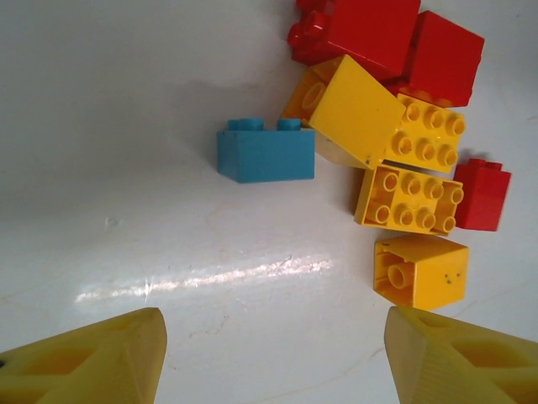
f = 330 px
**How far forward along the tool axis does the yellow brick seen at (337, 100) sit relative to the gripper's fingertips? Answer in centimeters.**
Around 6.6cm.

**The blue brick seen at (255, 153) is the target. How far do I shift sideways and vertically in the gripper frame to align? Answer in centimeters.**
Left 0.7cm / up 3.5cm.

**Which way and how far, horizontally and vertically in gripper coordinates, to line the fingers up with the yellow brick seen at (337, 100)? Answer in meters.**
Right 0.025m / up 0.051m.

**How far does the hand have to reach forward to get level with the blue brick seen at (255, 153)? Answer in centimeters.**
Around 4.8cm.

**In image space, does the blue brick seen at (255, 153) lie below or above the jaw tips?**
Above.

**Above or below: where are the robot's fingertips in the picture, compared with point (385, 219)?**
Below.

